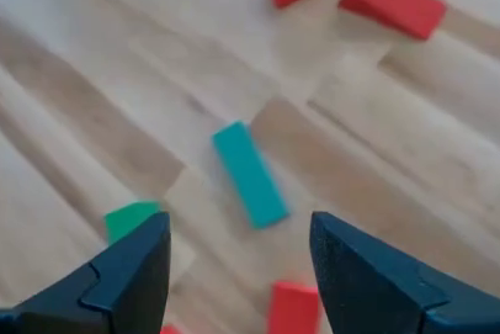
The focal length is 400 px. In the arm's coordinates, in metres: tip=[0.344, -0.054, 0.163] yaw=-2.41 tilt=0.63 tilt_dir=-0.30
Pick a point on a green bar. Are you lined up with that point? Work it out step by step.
Green bar: at (250, 174)
Where the gripper would land if it went straight down: (311, 227)
Gap right in the picture ≈ -0.038 m
Gap up in the picture ≈ 0.037 m
Picture right, in the arm's axes = (cos(yaw), sin(yaw)) = (cos(-2.41), sin(-2.41)) = (-0.744, -0.668)
Picture up, in the arm's axes = (-sin(yaw), cos(yaw)) = (0.668, -0.744)
Move = gap right × picture right + gap up × picture up = -0.038 × (-0.744, -0.668) + 0.037 × (0.668, -0.744) = (0.053, -0.002) m
Goal = tip + move = (0.344, -0.054) + (0.053, -0.002) = (0.397, -0.056) m
Distance to move = √(0.053² + (-0.002)²) = 0.053 m
Lined up (within 0.02 m)? 0.053 ≥ 0.02, so no
